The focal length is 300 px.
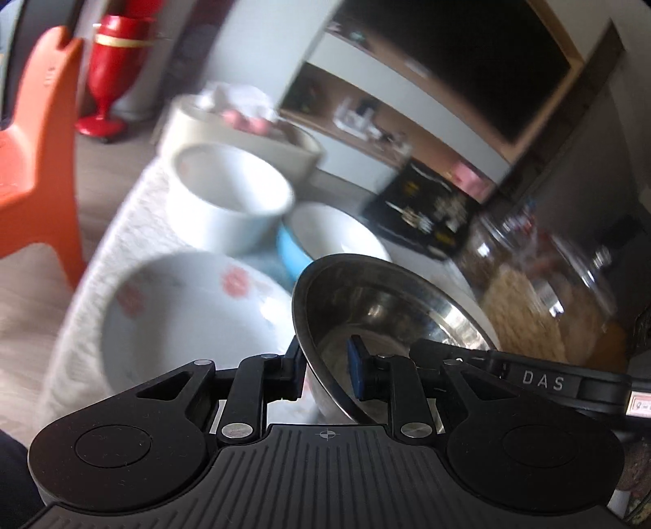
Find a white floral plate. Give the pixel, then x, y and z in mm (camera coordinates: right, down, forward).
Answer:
[191,322], at (-122, 48, 254)

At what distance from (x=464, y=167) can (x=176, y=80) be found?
2106 mm

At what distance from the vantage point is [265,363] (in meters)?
0.098

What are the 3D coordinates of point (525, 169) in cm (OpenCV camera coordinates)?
(173.1, -86.4, 212.7)

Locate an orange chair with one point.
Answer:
(37, 134)

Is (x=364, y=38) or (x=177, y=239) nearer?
(x=177, y=239)

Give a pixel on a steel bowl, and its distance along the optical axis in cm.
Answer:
(391, 309), 20.9 cm

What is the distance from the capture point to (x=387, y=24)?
1299 mm

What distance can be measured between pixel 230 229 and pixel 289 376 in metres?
0.232

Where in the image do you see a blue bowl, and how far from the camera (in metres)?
[334, 240], 0.410 metres

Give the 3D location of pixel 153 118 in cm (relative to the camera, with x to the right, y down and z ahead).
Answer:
(-91.3, -79.0, 127.2)

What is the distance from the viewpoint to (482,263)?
0.621 m

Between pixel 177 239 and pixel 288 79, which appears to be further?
pixel 288 79

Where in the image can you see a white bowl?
[228, 204]

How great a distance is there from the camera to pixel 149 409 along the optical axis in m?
0.061

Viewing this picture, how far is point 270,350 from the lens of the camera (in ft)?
0.898

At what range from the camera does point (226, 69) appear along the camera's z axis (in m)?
1.242

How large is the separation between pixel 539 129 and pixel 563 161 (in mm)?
556

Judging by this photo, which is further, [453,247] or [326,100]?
[326,100]

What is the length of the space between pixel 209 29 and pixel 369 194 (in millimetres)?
1448

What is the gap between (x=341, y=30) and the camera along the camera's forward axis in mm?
1270

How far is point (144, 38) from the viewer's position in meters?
0.750
